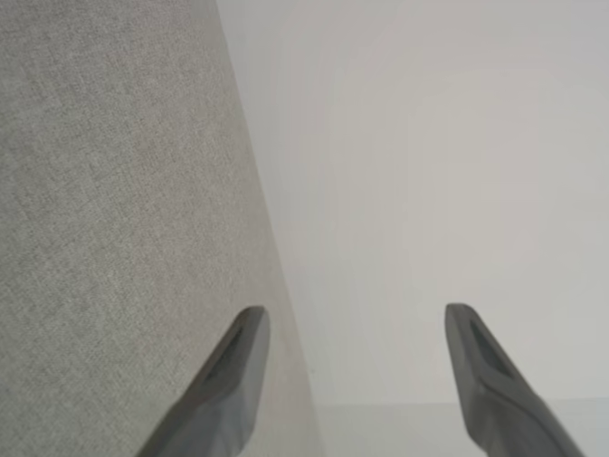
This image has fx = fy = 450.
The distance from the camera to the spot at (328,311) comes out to 757 millimeters.
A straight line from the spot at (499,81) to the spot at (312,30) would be 221 millimeters long.
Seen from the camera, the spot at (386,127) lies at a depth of 550 millimeters.
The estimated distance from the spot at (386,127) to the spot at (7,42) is 438 millimeters.
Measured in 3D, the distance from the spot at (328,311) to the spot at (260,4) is 470 millimeters.
